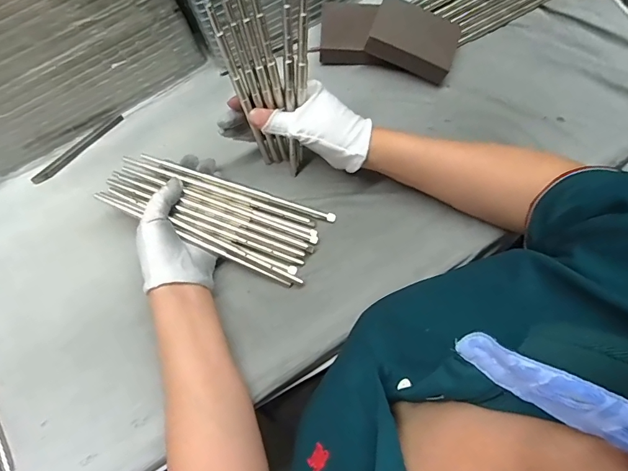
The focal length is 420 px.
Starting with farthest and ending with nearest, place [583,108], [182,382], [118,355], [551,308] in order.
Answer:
[583,108], [118,355], [182,382], [551,308]

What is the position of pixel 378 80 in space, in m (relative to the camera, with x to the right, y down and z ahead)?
(0.078, -0.187, 0.508)

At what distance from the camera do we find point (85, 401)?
0.404 meters

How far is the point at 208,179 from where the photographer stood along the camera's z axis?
446mm

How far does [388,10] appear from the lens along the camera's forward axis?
1.550 ft

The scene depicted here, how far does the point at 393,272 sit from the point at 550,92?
0.912ft

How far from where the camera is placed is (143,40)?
1.498 ft

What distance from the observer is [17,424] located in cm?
40.0

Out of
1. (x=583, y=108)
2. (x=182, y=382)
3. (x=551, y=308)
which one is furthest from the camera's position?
(x=583, y=108)

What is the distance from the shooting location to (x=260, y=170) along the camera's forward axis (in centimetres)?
48.0

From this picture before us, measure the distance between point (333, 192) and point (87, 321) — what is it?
0.938 feet

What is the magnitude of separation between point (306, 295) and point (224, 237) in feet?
0.336

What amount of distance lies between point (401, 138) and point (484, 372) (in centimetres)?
25.6

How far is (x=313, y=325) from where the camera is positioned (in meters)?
0.421

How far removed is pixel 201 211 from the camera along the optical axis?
0.431 metres

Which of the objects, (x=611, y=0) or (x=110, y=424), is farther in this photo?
(x=611, y=0)

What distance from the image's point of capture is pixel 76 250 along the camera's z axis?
44.8 cm

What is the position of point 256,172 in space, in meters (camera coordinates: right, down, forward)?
(-0.066, -0.072, 0.479)

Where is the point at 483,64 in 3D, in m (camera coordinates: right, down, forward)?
(0.200, -0.201, 0.497)

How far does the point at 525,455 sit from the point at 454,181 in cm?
26.3

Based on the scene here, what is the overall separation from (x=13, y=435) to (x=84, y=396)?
7.2 cm

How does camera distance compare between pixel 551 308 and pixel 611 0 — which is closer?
pixel 551 308
